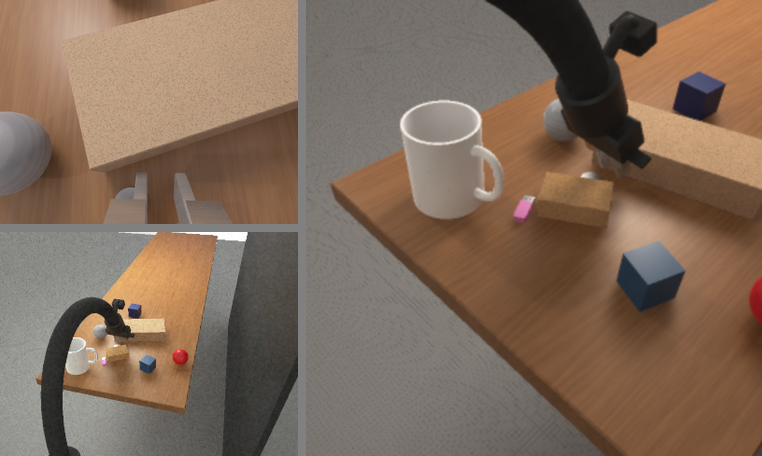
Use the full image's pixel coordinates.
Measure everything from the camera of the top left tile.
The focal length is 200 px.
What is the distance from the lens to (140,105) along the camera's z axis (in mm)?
133

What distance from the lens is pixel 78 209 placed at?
0.15m

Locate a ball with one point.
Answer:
[22,152]

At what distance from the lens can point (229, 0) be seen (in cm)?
16.4

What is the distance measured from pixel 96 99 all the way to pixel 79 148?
56 millimetres

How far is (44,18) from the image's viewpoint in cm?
21.3

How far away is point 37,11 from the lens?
21.6 centimetres

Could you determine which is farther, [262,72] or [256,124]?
[256,124]

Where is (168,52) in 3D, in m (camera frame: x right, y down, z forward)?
(0.015, -0.044, 0.147)

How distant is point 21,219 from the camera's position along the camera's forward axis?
5.92 inches

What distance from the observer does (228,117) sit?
0.430 ft

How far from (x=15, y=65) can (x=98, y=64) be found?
107mm

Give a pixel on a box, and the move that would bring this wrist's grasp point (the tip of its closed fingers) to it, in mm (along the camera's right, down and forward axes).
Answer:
[182,77], offset (16, -75, 4)

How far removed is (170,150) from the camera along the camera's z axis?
0.17m

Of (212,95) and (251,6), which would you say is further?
(251,6)

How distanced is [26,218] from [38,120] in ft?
0.26

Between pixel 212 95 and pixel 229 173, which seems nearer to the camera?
pixel 212 95

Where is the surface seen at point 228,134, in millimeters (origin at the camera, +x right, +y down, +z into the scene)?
(70, 20, 172)

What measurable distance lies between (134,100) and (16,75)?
13.3 centimetres
